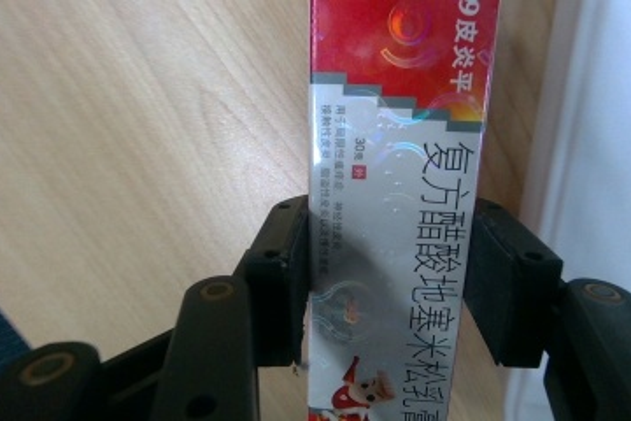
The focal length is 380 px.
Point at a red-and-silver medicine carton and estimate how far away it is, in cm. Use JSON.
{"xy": [402, 53], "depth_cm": 7.7}
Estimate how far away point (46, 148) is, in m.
0.142
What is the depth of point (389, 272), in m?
0.089
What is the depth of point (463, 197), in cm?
8.5
